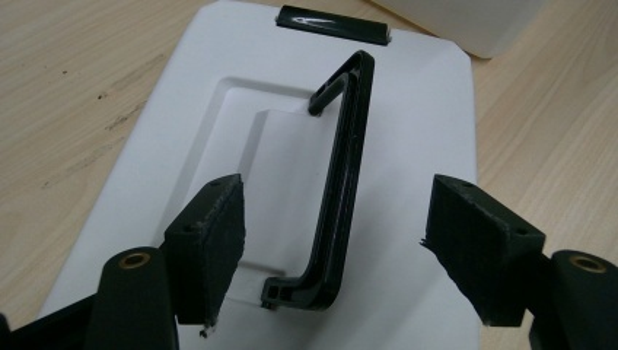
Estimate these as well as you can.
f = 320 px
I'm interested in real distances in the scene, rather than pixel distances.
1. What distance separates the spot at (x=96, y=13) from the spot at (x=528, y=114)?
310 mm.
2. What is the depth value of the spot at (x=188, y=86)?
174 mm.
3. Distance from the spot at (x=54, y=241) to the spot at (x=88, y=161)?
47 mm.
4. How far away from the viewer does the spot at (x=54, y=241) sit?
163 mm.
